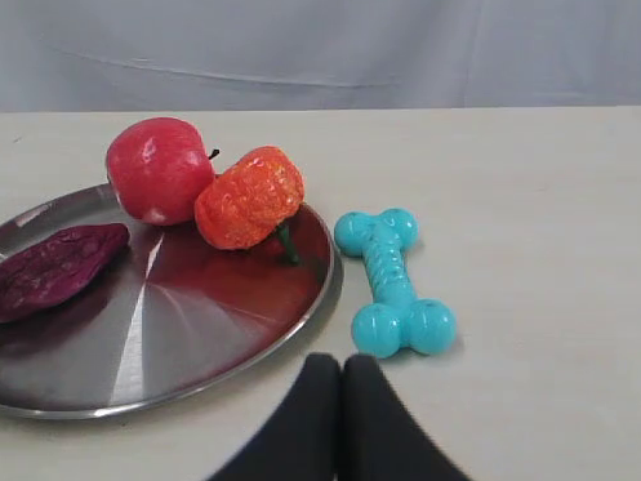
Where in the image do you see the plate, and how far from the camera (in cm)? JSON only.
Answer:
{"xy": [121, 363], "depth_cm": 38.0}

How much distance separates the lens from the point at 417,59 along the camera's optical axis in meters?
1.009

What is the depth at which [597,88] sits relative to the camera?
0.994 meters

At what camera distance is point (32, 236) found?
0.483 m

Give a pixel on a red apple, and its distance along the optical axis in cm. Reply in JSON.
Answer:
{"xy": [157, 170], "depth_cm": 46.2}

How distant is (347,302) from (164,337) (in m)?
0.119

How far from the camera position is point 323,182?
55.6 cm

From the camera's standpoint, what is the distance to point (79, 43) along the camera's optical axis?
3.337ft

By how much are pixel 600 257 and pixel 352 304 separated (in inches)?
7.00

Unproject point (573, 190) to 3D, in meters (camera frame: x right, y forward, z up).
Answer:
(0.206, 0.520, 0.041)

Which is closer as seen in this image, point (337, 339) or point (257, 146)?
point (337, 339)

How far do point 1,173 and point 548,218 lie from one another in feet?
1.613

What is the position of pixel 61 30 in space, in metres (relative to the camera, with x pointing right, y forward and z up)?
(-0.404, 1.004, 0.328)

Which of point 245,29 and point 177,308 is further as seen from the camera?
point 245,29

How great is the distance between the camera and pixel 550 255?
447 millimetres

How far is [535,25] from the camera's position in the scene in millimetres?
955

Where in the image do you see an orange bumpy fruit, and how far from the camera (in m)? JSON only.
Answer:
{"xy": [249, 197], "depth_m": 0.437}

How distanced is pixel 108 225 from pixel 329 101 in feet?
2.142

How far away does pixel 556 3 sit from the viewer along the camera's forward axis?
0.933 meters

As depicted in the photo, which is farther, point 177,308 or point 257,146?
point 257,146

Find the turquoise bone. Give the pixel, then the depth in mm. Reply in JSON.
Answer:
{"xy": [392, 284], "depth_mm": 388}
